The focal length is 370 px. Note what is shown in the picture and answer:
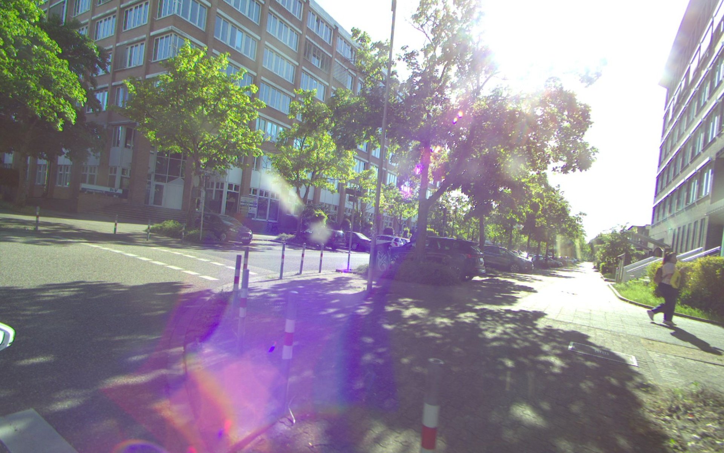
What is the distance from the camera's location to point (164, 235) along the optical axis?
1868 centimetres

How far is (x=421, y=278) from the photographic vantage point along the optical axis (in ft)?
37.3

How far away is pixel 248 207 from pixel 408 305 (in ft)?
104

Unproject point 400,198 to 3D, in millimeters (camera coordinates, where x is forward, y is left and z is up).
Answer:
(39008, -3875, 3841)

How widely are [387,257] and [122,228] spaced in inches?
658

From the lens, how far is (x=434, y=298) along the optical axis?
8.63 metres

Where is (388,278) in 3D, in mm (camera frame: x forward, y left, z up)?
(11755, -788, -1278)

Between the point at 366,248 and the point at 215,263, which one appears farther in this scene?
the point at 366,248

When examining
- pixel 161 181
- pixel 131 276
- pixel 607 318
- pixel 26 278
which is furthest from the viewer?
pixel 161 181

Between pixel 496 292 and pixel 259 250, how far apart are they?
1252 cm

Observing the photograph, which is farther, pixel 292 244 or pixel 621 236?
pixel 621 236

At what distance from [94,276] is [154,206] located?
31790 millimetres

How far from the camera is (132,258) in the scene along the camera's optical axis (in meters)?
9.98

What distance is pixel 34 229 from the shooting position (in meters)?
13.9

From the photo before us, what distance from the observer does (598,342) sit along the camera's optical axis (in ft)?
19.4

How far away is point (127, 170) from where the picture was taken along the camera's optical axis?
109ft

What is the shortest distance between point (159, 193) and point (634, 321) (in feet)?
153

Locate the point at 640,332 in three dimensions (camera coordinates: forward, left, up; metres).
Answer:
(7.18, -5.34, -1.77)

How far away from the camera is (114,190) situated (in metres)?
29.0

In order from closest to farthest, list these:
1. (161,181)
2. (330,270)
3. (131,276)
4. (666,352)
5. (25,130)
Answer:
(666,352)
(131,276)
(330,270)
(25,130)
(161,181)

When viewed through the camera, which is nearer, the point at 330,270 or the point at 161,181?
the point at 330,270

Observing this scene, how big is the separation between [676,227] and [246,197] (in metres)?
37.6

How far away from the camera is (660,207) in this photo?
41027 millimetres
